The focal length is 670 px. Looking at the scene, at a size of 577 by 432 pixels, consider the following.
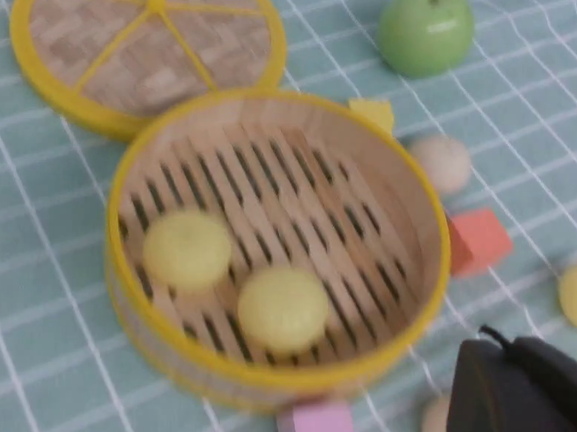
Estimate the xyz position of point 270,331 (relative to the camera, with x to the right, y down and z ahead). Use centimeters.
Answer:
(-1.1, 6.8, 39.2)

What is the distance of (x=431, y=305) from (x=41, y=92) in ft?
1.046

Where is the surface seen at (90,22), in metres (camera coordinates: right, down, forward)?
(-0.160, -0.157, 0.533)

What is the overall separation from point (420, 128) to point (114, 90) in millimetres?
258

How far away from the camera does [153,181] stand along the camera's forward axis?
44.8 centimetres

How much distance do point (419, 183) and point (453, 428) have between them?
0.366m

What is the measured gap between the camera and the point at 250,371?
0.369m

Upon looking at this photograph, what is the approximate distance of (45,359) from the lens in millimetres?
402

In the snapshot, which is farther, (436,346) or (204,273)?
(436,346)

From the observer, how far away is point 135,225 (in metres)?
0.420

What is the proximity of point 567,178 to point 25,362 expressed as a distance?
0.453m

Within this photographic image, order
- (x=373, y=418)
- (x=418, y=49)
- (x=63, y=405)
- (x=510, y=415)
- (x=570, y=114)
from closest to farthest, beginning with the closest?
(x=510, y=415) < (x=63, y=405) < (x=373, y=418) < (x=418, y=49) < (x=570, y=114)

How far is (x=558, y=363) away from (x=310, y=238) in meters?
0.356

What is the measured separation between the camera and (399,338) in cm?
39.6

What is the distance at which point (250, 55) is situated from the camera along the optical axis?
21.57 inches

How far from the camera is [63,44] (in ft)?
1.691

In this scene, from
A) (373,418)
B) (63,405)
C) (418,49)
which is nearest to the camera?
(63,405)

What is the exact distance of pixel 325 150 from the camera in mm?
507

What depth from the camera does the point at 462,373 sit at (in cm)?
11.3

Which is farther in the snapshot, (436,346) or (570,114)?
(570,114)

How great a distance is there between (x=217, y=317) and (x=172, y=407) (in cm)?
6.2

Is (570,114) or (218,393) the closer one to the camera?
(218,393)

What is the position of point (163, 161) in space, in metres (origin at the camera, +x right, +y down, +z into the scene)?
(-0.086, -0.038, 0.458)
